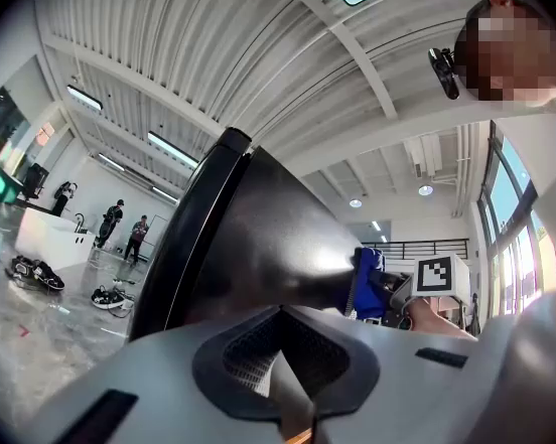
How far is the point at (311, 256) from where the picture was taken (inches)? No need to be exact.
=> approx. 8 in
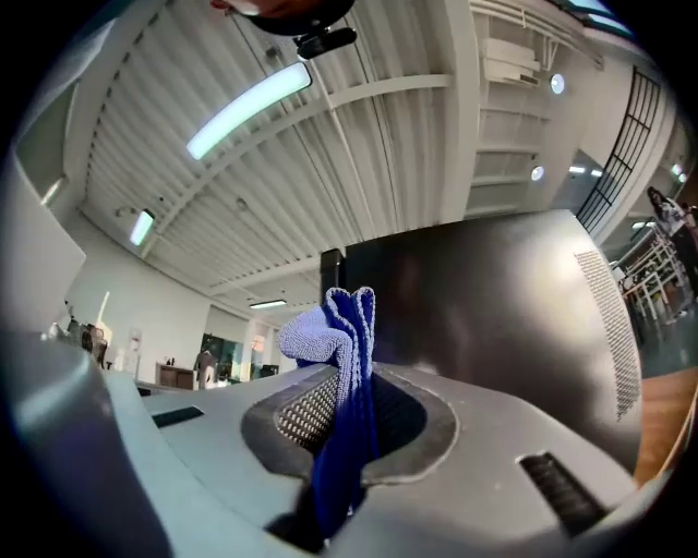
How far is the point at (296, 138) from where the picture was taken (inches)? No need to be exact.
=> approx. 49 in
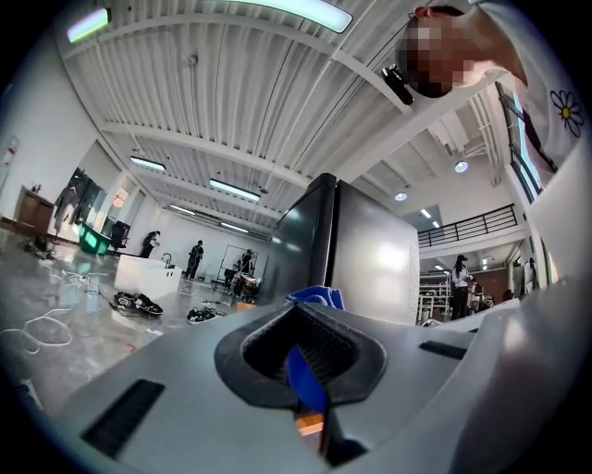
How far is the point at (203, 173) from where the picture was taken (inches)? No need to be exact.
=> approx. 120 in
